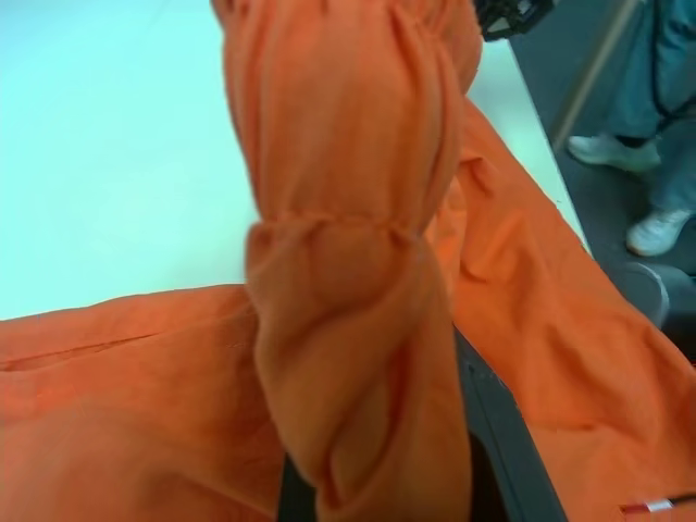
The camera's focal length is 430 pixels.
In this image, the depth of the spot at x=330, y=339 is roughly 2.6 inches.
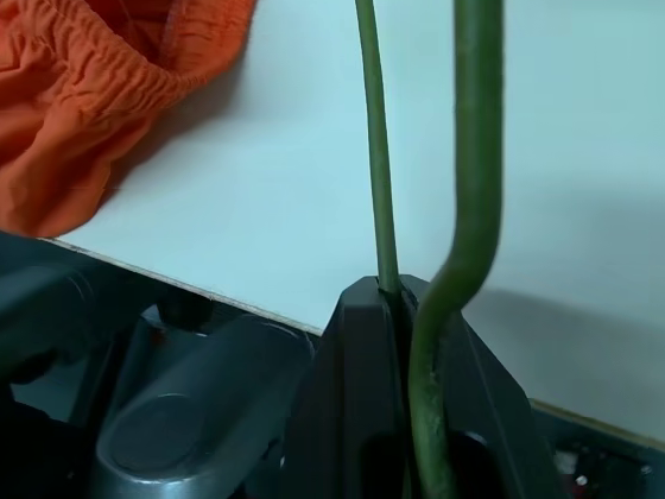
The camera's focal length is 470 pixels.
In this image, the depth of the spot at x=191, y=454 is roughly 10.8 inches.
